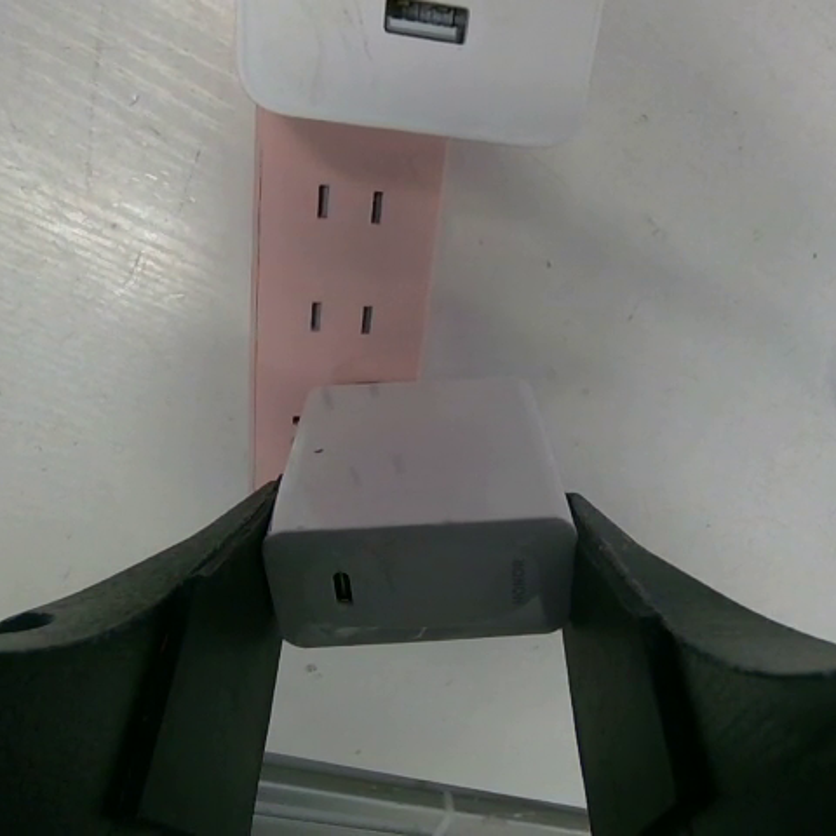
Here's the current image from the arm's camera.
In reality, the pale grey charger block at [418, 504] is 2 inches wide.
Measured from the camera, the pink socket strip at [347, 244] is 6 inches away.
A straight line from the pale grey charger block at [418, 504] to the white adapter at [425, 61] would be 3 inches long.
